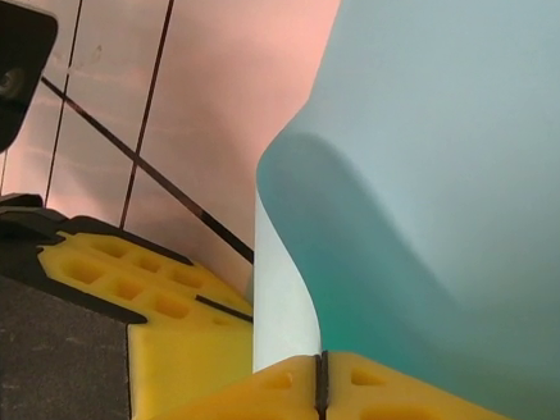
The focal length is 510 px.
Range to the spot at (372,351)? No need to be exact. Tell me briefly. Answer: Close to 12 cm.
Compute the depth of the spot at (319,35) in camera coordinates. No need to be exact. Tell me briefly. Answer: Somewhere near 13 cm.
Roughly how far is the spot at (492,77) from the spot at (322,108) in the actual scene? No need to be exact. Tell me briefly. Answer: roughly 5 cm
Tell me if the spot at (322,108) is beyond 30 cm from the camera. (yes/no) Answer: No.
